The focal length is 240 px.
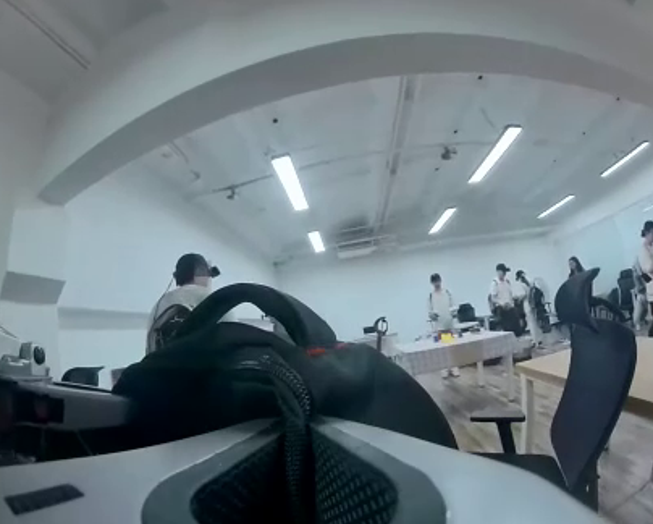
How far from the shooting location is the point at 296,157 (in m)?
3.293

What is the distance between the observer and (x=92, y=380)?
0.918 metres

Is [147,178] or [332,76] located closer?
[332,76]

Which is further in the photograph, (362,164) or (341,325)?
(341,325)

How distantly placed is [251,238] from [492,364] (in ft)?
17.083

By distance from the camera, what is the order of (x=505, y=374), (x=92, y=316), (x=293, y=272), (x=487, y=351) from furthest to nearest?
(x=293, y=272), (x=505, y=374), (x=487, y=351), (x=92, y=316)

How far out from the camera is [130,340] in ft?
5.763

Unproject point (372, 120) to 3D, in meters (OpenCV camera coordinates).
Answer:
(0.595, -1.776, 2.930)

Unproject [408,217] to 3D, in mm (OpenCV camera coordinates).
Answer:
(2069, -1145, 6183)

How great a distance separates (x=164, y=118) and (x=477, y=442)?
2.957m

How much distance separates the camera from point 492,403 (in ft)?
7.182

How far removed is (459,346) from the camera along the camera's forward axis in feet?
7.486

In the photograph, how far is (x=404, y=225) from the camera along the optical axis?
6.153m

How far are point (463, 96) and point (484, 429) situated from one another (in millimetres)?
3817

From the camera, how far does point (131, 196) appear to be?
2042mm

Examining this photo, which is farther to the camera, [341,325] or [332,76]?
[341,325]

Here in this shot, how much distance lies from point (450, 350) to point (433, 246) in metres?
4.337

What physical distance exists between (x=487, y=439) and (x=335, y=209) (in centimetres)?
440.5

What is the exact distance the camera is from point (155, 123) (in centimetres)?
95.0

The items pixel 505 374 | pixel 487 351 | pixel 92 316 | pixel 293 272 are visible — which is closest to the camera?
pixel 92 316

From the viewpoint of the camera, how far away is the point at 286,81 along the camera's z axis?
95.6 centimetres

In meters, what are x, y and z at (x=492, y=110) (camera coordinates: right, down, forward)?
(2.432, -2.252, 3.066)

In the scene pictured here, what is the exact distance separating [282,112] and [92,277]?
8.143 feet
